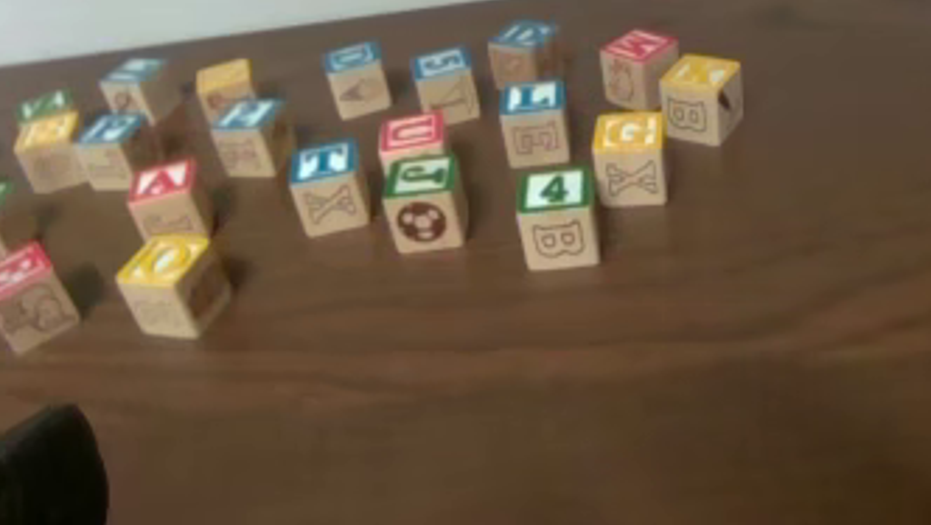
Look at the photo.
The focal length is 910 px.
Input: Set the gripper width for the cube seen at 172,276: how wide is it? No need to be exact.
Output: Roughly 0.04 m
Input: Planning a pinch grasp on the block seen at 559,237: how wide is it? No need to be exact.
Output: Roughly 0.03 m
Input: Say the depth of the block seen at 559,237. No need to be exact.
Output: Roughly 0.37 m
Input: Judging from the image, how far is the block seen at 559,237 from the cube seen at 172,276? No need to be exact.
Output: Roughly 0.16 m
